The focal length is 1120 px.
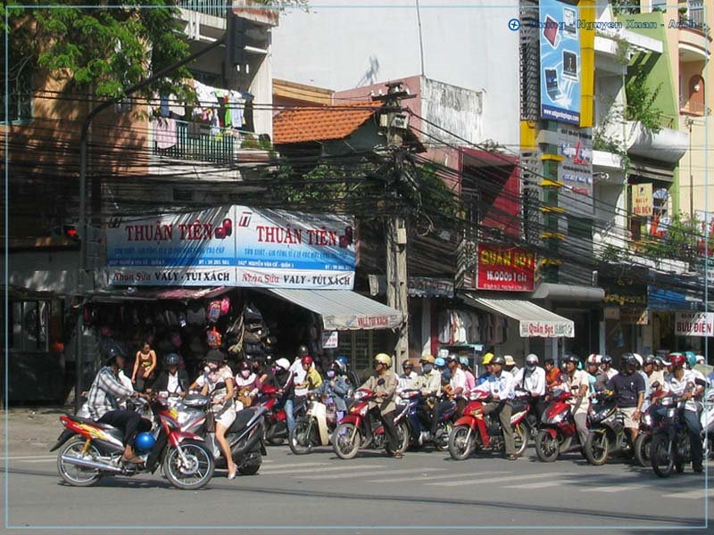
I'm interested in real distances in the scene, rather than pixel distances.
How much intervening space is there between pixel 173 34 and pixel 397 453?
10025 mm

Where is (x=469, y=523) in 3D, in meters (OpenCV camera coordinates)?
(1.02, 2.33, 10.18)

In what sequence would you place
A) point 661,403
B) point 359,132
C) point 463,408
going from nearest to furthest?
1. point 661,403
2. point 463,408
3. point 359,132

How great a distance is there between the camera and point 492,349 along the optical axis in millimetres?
30688

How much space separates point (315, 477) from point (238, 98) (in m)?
13.2

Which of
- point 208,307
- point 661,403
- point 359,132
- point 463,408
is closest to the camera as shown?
point 661,403

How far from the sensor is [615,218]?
36.2 m

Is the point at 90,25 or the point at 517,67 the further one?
the point at 517,67

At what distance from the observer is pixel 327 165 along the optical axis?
25.2 meters

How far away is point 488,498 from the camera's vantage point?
12.4 meters

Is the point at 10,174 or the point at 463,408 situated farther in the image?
the point at 10,174

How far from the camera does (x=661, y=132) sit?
3703 cm

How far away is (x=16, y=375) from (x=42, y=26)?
7.89 metres

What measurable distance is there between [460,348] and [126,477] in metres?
16.0

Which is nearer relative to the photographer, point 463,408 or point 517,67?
point 463,408

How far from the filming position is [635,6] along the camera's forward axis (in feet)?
126

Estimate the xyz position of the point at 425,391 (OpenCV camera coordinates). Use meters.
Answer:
(1.18, 2.15, 19.42)

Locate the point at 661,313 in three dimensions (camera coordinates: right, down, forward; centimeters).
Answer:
(1062, 160, 3912)

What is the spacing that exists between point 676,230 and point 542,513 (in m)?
24.1

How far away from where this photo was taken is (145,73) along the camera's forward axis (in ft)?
72.1

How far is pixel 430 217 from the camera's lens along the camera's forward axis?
25.7 meters

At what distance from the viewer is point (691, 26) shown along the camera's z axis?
4050 centimetres

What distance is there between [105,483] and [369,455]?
6108 millimetres
